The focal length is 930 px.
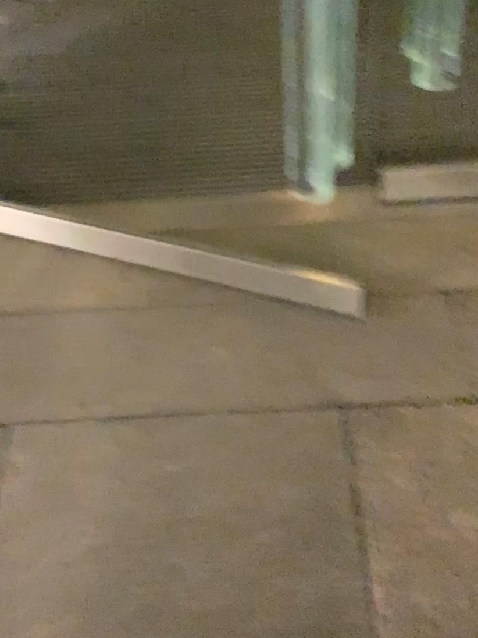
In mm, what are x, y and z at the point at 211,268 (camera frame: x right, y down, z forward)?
(-70, -132, 2417)

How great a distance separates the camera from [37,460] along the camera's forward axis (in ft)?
6.86

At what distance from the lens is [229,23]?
3.42 metres

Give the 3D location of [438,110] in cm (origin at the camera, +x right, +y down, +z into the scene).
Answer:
(64, -67, 296)

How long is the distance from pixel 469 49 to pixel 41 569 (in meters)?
2.27

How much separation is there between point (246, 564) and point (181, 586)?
0.44ft

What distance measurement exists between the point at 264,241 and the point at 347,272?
0.25m

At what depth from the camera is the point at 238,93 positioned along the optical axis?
310 centimetres

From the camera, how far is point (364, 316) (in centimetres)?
236

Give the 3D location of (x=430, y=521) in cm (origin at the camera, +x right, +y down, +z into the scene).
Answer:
(39, 41, 194)

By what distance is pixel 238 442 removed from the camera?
2106 millimetres

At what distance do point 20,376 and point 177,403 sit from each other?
396 millimetres

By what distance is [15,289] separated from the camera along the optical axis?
8.11 ft

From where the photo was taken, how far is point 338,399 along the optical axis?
2.18 m

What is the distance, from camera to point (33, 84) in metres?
3.22

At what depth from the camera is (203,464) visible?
6.79 feet

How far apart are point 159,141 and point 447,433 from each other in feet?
4.52
